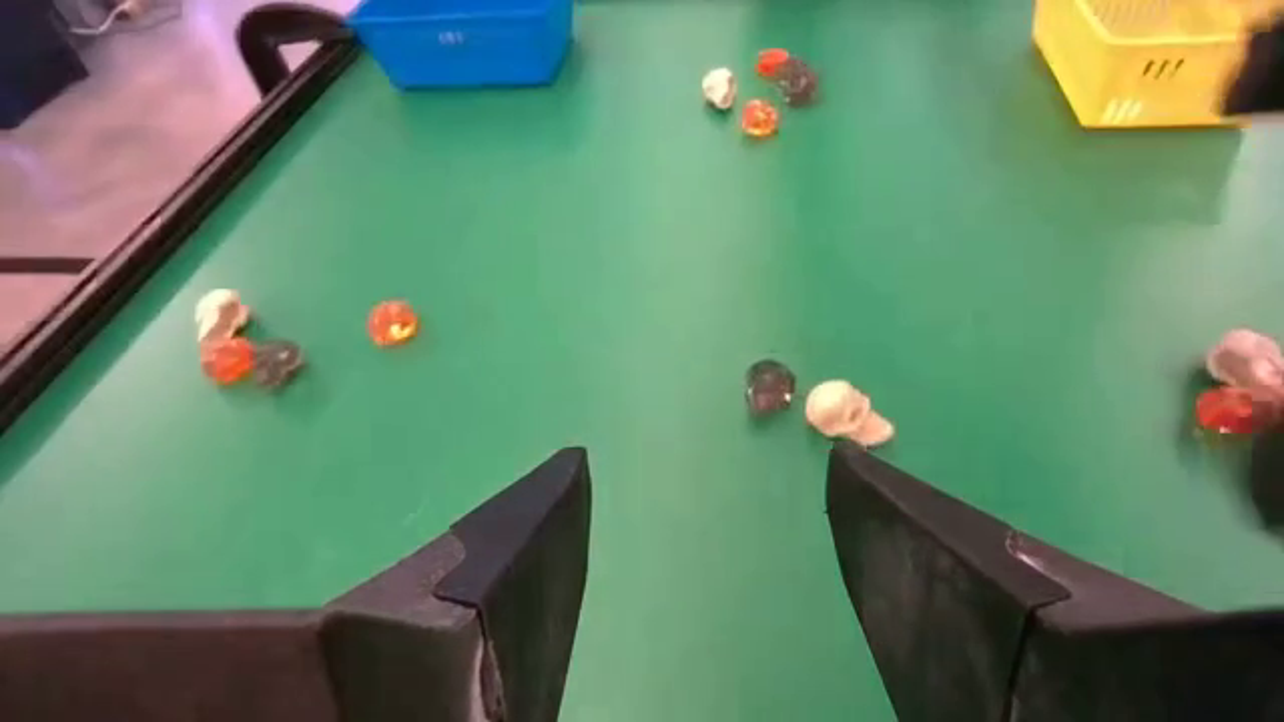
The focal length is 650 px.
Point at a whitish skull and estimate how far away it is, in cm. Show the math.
Pixel: (839, 410)
Opposite edges: (816, 387), (874, 445)
Apparent size = sqrt((874 - 816)^2 + (445 - 387)^2) = 82 px
Real size: about 3.2 cm
Distance = focal length * real size / apparent size = 650 * 3.2 / 82 = 25.4 cm
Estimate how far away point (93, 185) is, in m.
2.074
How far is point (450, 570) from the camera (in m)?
0.066
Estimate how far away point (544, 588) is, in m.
0.078
